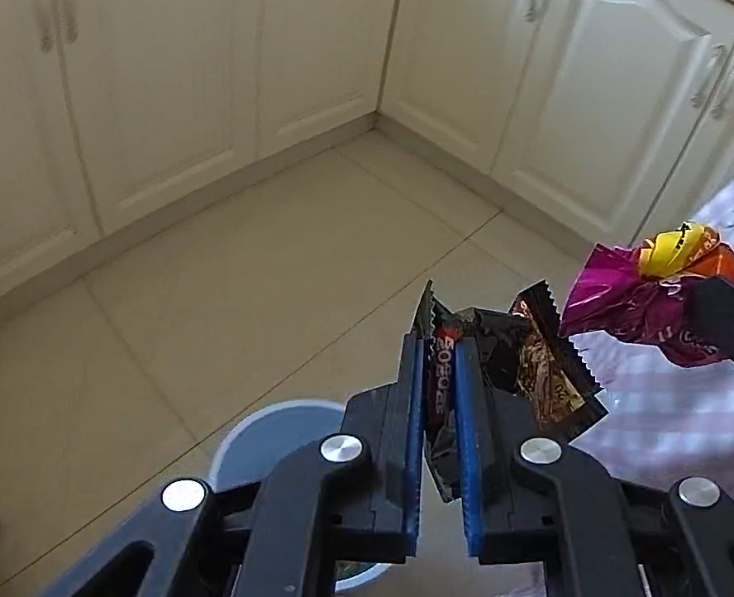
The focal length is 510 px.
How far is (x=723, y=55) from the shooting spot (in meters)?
0.692

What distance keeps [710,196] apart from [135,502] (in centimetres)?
123.2

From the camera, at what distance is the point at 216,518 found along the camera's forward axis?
0.238 ft

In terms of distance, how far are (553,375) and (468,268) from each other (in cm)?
103.6

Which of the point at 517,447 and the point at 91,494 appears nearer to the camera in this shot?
the point at 517,447

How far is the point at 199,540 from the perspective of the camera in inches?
2.55

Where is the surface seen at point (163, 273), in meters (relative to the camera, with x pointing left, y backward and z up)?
(0.444, -1.049, 0.043)

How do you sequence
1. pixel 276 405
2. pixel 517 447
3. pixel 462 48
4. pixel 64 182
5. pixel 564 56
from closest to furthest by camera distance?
pixel 517 447 → pixel 276 405 → pixel 64 182 → pixel 564 56 → pixel 462 48

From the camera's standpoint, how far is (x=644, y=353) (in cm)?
27.9

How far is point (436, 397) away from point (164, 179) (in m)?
1.055

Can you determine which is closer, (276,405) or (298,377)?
(276,405)

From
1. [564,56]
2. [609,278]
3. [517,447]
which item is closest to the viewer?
[517,447]

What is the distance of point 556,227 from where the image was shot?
1.209m

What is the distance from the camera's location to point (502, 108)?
1.130 m

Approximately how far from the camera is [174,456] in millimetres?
816

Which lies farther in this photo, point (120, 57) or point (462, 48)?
point (462, 48)

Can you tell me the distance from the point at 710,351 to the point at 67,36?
0.903 meters

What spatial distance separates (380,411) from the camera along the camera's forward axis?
94 millimetres

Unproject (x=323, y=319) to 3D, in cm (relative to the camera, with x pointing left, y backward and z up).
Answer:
(8.8, -103.7, -4.3)

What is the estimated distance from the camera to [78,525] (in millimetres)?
700

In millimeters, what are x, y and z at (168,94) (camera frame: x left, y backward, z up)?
(400, -888, 379)

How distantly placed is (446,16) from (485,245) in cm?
57.7

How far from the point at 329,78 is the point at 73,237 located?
0.721m
